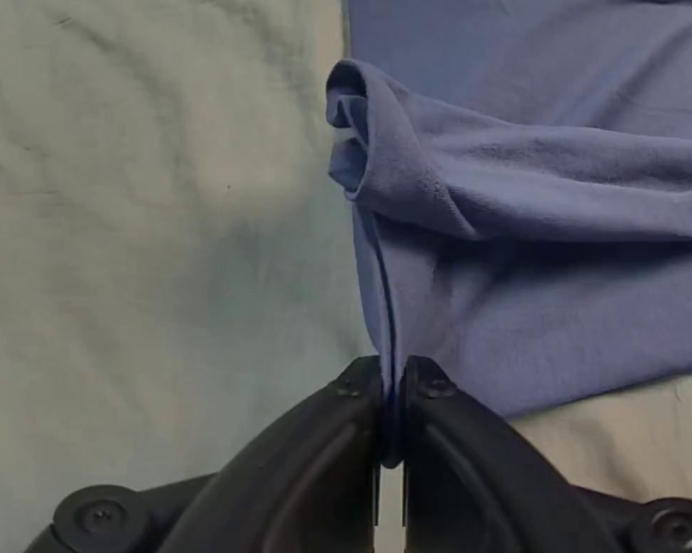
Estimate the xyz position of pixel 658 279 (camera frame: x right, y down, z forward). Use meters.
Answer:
(0.145, 0.009, 0.151)

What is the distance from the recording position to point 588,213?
142 millimetres

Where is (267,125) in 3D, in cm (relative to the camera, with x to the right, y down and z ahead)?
(-4.0, -7.2, 18.4)

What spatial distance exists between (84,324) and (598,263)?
23.7 centimetres

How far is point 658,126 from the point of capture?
0.166 metres

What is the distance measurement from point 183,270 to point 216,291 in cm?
1.9

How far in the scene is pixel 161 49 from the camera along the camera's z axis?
0.678 feet

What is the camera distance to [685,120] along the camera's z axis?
0.165 m

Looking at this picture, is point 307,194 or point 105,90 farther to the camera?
point 105,90

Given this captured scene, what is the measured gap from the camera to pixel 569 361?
0.479ft

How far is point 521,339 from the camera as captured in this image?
15.2 cm

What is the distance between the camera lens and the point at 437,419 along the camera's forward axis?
3.26 inches

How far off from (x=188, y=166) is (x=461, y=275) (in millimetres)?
136

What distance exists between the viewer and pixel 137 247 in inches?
6.84

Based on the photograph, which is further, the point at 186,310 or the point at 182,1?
the point at 182,1

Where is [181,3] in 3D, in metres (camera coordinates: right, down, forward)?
(-0.121, -0.178, 0.218)

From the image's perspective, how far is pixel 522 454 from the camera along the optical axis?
0.069 m

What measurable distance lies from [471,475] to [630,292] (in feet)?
0.447

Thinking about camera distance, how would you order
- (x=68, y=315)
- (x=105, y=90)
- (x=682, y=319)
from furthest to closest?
(x=105, y=90) → (x=68, y=315) → (x=682, y=319)

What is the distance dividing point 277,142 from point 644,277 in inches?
7.33

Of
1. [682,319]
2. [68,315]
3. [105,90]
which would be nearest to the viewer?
[682,319]

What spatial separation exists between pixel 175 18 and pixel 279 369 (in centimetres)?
22.8

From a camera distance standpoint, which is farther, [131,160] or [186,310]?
[131,160]
